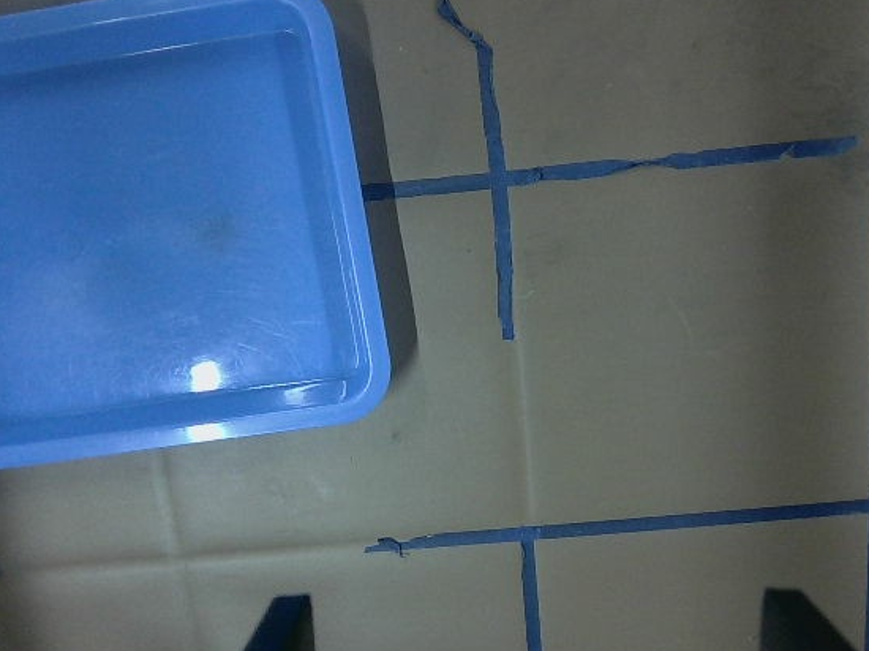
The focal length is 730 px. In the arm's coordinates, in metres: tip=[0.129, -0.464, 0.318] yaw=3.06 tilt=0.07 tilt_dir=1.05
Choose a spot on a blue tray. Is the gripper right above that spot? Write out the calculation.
Blue tray: at (176, 288)
Where the gripper would land: (513, 356)
Offset right in the picture ≈ -0.216 m
Offset up in the picture ≈ 0.048 m
Picture right, in the arm's axes = (cos(yaw), sin(yaw)) = (cos(3.06), sin(3.06)) = (-0.997, 0.082)
Picture up, in the arm's axes = (-sin(yaw), cos(yaw)) = (-0.082, -0.997)
Move = offset right · picture right + offset up · picture up = -0.216 · (-0.997, 0.082) + 0.048 · (-0.082, -0.997) = (0.211, -0.066) m
New position = tip + move = (0.129, -0.464) + (0.211, -0.066) = (0.340, -0.530) m
Length of the move = √(0.211² + (-0.066)²) = 0.221 m
Lined up (within 0.02 m)? 0.221 ≥ 0.02, so no
